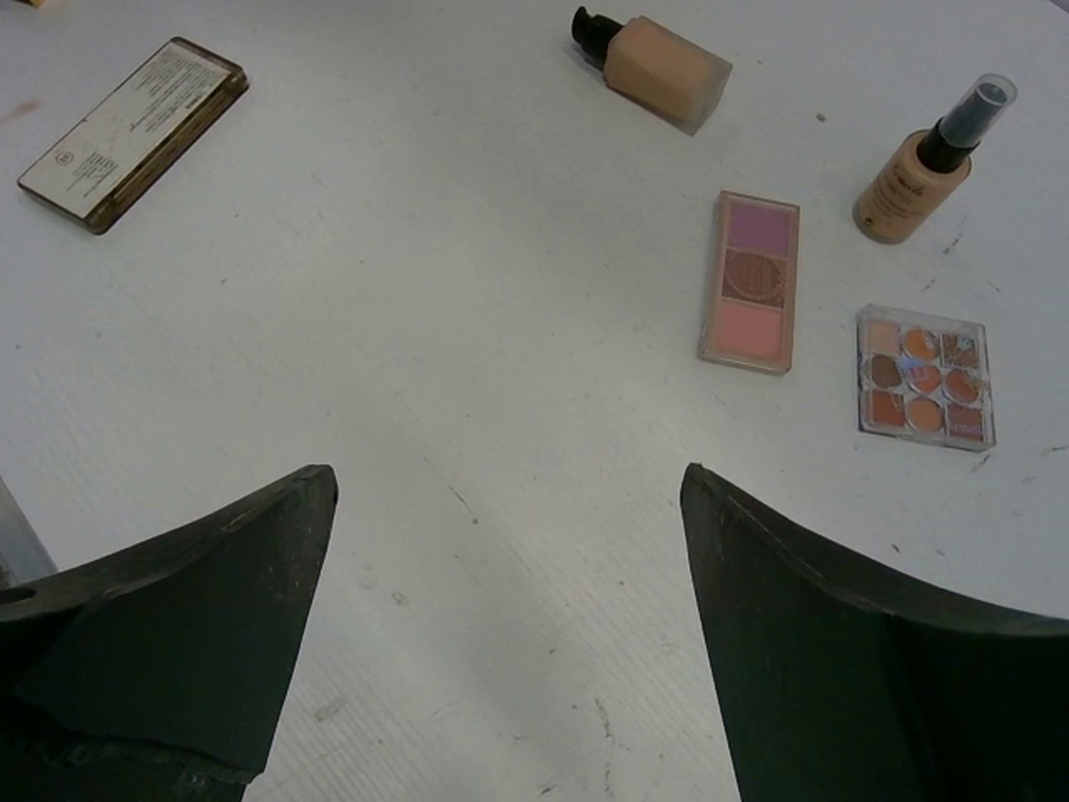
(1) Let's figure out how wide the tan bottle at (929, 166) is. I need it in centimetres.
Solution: 3.5 centimetres
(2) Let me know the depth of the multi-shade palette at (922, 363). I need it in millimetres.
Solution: 343 millimetres
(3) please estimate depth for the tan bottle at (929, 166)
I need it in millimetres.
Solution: 328 millimetres
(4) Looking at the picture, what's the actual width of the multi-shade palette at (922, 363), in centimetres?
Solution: 7.1 centimetres
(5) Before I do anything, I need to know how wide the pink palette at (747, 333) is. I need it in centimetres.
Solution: 4.3 centimetres
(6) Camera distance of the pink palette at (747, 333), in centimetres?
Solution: 34.1 centimetres
